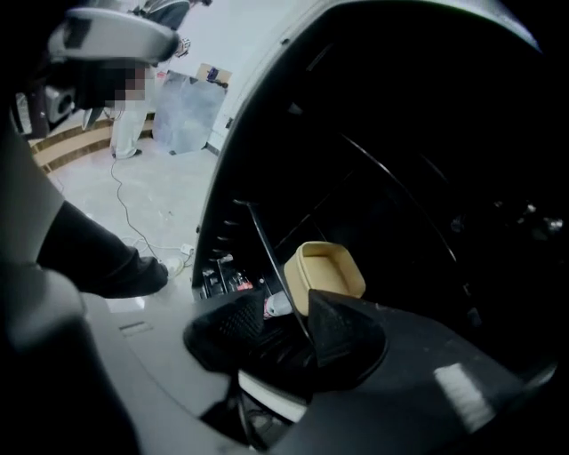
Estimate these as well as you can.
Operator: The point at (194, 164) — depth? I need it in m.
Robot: 1.179 metres
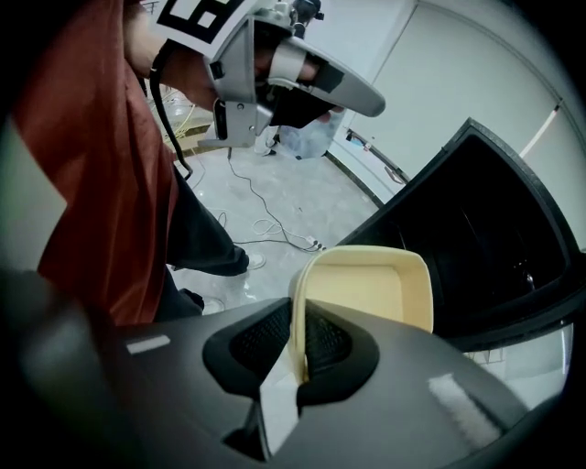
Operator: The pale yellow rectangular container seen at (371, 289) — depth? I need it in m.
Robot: 0.146 metres
